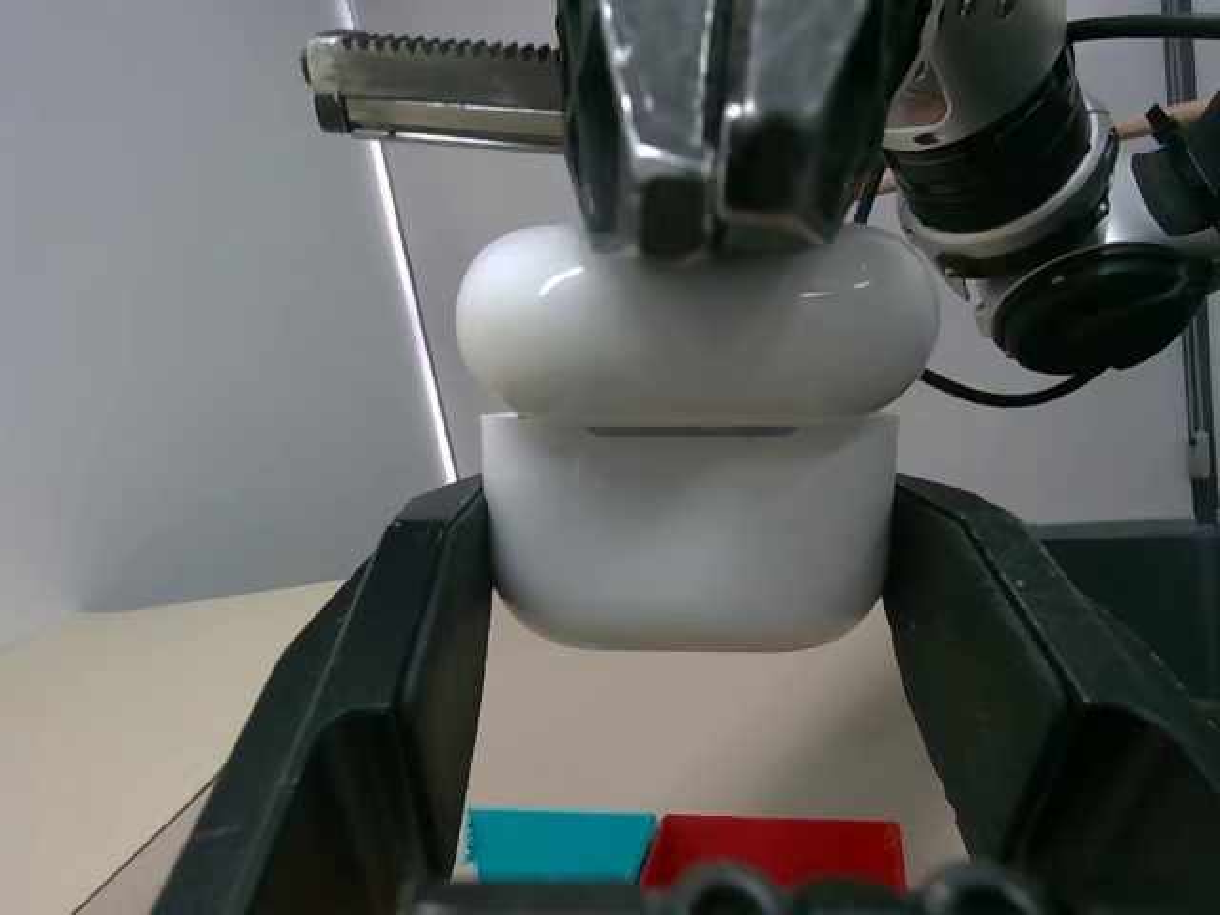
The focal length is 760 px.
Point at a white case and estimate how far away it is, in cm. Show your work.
Location: (691, 460)
Opposite edges: (480, 437), (896, 440)
Span in pixels = √((896 - 480)² + (440 - 437)²) = 416 px
Real span ≈ 4.7 cm
Depth = focal length · real span / span in pixels = 760 · 4.7 / 416 = 8.6 cm
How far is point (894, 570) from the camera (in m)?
0.089
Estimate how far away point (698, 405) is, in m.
0.076
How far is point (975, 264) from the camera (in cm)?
25.9
